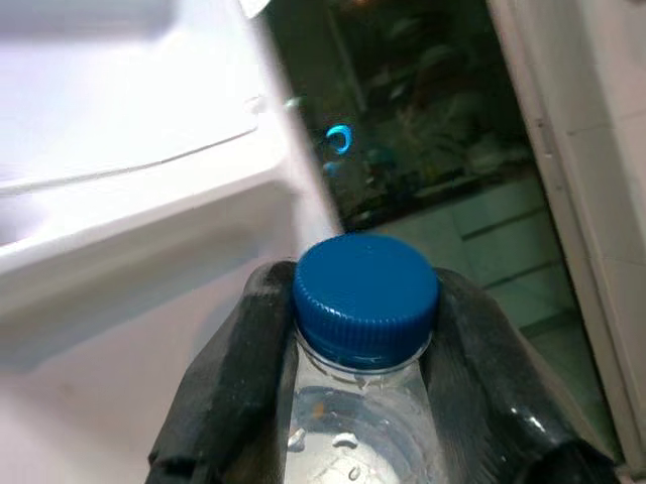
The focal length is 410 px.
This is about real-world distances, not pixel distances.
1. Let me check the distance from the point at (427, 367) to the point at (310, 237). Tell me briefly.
That's roughly 175 mm.
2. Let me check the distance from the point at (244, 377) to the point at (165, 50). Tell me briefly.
That's roughly 260 mm.
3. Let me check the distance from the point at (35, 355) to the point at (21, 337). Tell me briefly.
That's roughly 12 mm.
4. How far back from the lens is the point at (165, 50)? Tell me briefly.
It's roughly 259 mm from the lens.
